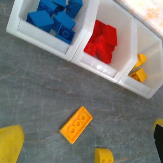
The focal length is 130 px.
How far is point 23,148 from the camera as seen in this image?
206 mm

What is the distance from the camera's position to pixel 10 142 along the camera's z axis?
83mm

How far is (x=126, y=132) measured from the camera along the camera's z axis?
315 mm

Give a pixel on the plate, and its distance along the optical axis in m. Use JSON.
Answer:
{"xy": [76, 124], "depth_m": 0.250}

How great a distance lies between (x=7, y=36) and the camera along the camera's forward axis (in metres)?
0.25

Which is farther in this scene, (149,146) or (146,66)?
(146,66)

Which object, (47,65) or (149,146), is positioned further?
(149,146)

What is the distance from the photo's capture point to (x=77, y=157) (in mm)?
241

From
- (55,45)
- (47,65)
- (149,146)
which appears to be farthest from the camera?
(149,146)

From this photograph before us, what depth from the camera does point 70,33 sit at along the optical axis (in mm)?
269

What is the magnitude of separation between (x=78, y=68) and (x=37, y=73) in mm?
91

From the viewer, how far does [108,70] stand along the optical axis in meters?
0.29

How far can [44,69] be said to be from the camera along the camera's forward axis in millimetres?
264

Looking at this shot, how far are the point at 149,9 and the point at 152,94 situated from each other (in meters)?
0.38

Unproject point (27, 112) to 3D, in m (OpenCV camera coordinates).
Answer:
(-0.090, 0.052, 0.225)

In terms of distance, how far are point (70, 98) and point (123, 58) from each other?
0.15m

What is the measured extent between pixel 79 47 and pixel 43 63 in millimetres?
79

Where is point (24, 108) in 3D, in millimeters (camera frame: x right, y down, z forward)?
(-95, 45, 224)
